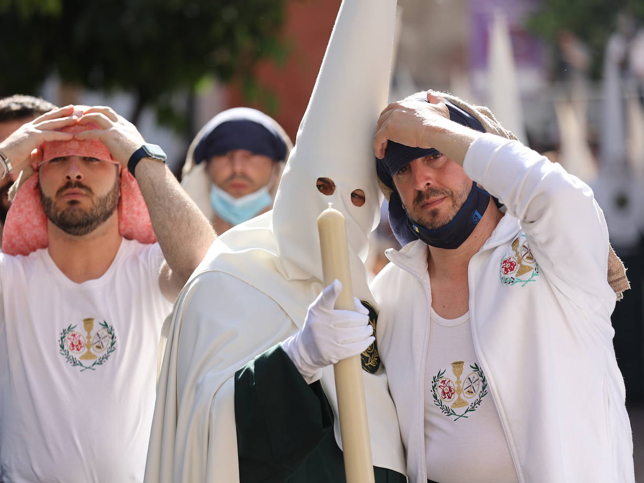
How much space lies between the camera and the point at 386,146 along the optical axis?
5798 millimetres

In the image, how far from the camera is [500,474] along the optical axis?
5433 mm

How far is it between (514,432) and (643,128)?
516 inches

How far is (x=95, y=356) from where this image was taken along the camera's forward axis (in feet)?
21.8

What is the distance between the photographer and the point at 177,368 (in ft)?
18.4

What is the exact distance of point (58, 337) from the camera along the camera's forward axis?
6681mm

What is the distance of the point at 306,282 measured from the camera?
5859mm

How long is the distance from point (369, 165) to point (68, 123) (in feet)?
4.54

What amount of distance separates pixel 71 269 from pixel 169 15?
28.0ft

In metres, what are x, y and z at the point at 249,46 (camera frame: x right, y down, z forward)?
(-0.65, -1.76, 15.82)

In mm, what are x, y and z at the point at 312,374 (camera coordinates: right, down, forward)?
(-27, 382, 5070)

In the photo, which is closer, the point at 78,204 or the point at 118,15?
the point at 78,204

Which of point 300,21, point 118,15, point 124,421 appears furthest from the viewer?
point 300,21

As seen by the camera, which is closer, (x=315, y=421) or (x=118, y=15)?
(x=315, y=421)

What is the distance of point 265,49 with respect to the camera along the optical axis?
1572 cm

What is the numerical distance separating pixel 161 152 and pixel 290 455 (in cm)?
208

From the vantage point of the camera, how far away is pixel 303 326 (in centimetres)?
517

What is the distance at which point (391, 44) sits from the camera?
604cm

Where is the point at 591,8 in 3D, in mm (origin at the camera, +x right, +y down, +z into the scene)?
(4660, -4026, 30482)

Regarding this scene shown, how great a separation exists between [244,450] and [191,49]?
10860 mm

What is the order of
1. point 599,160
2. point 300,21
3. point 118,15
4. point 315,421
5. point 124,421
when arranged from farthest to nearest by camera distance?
point 300,21 → point 599,160 → point 118,15 → point 124,421 → point 315,421

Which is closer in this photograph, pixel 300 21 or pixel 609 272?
pixel 609 272

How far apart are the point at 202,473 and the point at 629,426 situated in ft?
4.39
